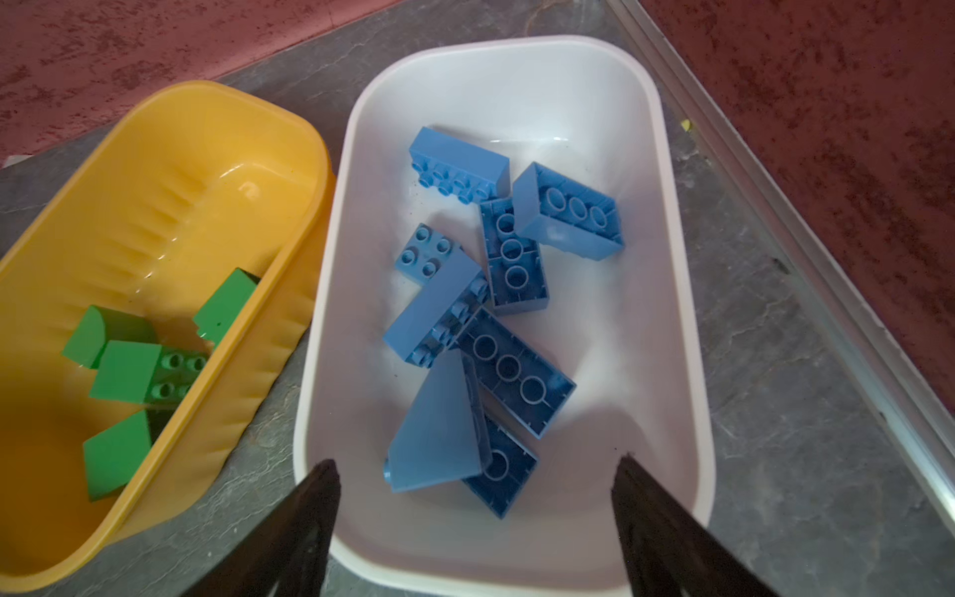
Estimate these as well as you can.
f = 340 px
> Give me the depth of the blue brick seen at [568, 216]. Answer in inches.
7.1 inches, roughly.
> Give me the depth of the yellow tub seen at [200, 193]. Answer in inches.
10.3 inches, roughly.
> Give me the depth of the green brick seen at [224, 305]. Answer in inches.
7.9 inches, roughly.
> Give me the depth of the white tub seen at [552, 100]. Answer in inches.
8.4 inches, roughly.
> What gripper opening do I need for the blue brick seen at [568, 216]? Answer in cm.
3.9 centimeters, roughly.
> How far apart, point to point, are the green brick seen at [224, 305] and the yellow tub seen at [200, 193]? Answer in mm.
Somewhere around 118 millimeters.
